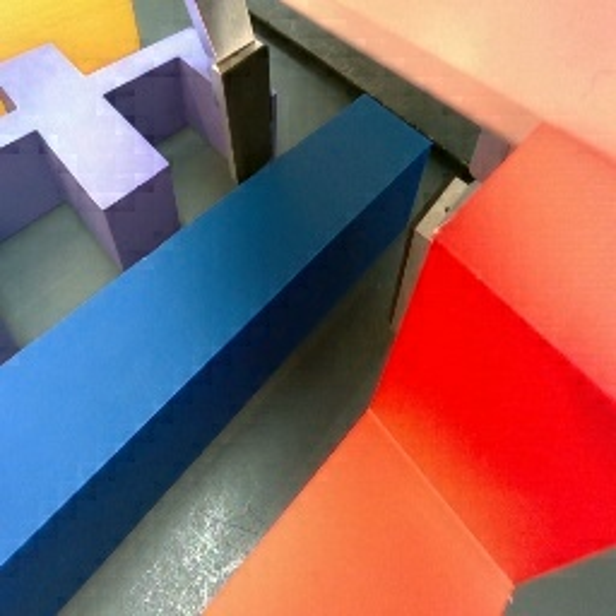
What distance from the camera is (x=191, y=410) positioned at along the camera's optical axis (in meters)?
0.112

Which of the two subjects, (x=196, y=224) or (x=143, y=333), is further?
(x=196, y=224)

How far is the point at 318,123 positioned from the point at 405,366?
0.192 m

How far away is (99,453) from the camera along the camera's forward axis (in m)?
0.092

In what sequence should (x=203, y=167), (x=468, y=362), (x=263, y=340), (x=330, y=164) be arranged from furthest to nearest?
(x=203, y=167) > (x=330, y=164) > (x=263, y=340) > (x=468, y=362)

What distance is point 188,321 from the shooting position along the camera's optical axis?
11.2 centimetres

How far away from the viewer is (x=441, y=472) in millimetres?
60

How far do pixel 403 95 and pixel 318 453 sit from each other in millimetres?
166

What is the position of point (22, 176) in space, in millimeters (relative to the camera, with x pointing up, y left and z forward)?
(43, 121, 162)

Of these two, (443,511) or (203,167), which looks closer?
(443,511)

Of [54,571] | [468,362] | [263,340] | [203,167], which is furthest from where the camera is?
[203,167]

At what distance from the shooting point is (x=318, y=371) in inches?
5.90

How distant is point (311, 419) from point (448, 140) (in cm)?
14.4

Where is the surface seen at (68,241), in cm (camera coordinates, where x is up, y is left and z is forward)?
(2.2, 10.6, 17.0)

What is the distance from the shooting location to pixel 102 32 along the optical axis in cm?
21.9

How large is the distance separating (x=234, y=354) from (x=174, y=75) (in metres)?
0.138

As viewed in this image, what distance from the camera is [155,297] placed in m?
0.115

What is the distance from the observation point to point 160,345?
10.7 centimetres

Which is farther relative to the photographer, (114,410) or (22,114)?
(22,114)

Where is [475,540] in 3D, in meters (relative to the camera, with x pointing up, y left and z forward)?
(-0.028, -0.028, 0.060)

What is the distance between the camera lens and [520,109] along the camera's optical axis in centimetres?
5.4

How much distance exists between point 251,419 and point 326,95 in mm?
171

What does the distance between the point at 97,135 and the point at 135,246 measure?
0.039 meters
